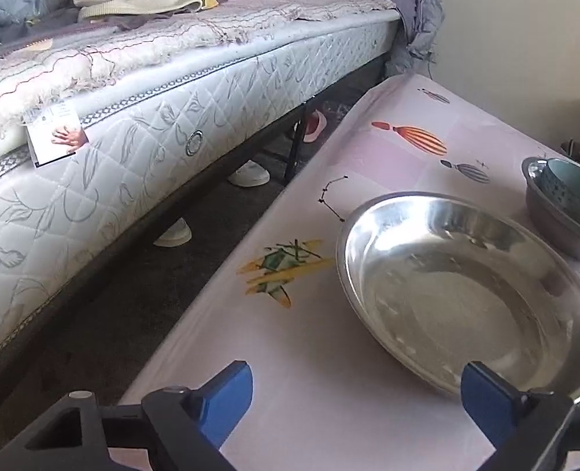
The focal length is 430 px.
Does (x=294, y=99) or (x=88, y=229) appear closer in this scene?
(x=88, y=229)

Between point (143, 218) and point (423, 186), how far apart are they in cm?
39.9

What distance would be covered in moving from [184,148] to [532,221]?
48.9 centimetres

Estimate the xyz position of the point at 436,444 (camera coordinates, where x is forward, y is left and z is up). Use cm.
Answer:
(19.6, -7.4, -10.9)

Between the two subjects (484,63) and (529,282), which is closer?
(529,282)

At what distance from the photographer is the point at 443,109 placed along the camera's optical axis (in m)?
0.603

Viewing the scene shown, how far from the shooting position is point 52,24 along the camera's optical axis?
1.810 ft

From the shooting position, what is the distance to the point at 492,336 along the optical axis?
0.852ft

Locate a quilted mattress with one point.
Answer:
(93,151)

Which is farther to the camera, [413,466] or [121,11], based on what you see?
[121,11]

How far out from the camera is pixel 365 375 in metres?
0.226

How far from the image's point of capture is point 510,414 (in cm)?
9.3

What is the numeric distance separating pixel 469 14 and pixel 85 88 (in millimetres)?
1750

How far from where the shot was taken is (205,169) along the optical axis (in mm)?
731

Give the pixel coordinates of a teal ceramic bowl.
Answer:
[579, 189]

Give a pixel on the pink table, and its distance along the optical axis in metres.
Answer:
[295, 336], 0.238 metres

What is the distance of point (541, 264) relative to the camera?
11.56 inches

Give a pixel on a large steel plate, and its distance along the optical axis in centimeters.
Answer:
(469, 296), 28.5 centimeters

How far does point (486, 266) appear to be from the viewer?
307 millimetres

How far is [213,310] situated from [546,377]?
0.214m

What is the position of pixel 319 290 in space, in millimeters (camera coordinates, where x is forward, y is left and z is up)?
(269, -18, -35)
